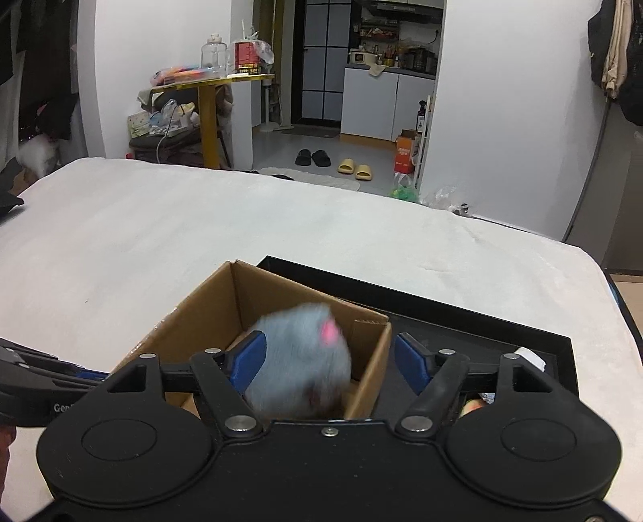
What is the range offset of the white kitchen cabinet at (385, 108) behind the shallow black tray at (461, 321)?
about 183.2 cm
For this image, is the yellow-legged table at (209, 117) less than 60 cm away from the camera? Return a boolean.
false
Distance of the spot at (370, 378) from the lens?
about 16.3 cm
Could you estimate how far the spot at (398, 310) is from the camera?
about 31.5 cm
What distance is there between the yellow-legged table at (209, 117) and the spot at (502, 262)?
about 106.2 cm
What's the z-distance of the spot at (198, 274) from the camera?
about 36.8 cm
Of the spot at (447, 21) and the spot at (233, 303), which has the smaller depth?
the spot at (233, 303)
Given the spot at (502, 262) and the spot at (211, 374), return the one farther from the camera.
the spot at (502, 262)
